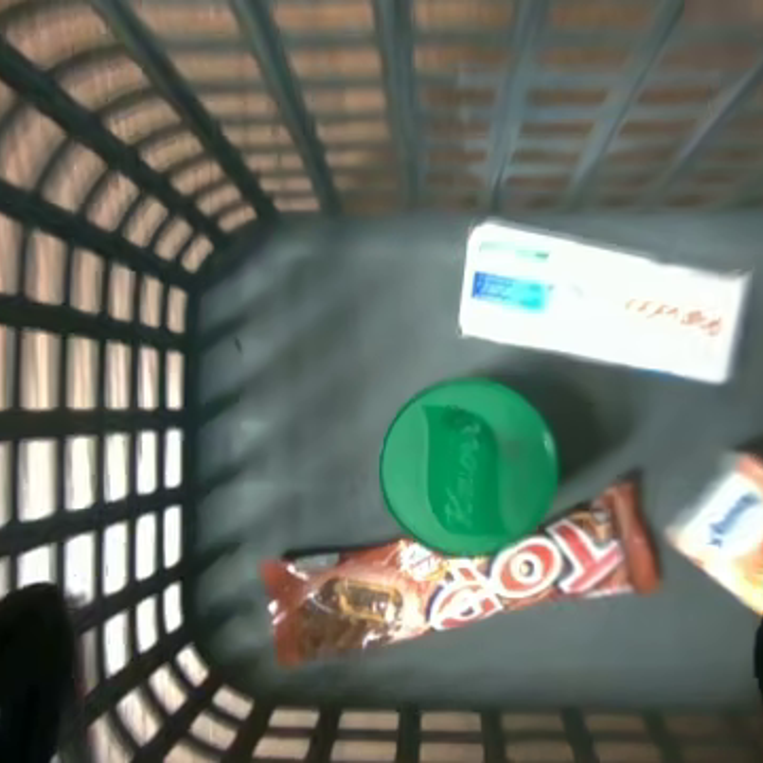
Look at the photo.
1. Does the white toothpaste box @ column 562, row 295 lie within pixel columns width / 2 to width?
A. yes
B. no
A
2. From the camera's view, is the claim 'the orange-red snack packet @ column 759, row 537 is not left of the round green lid' mistaken?
A. yes
B. no
B
3. From the viewpoint of someone looking back toward the camera, is the round green lid left of the orange-red snack packet @ column 759, row 537?
A. yes
B. no
B
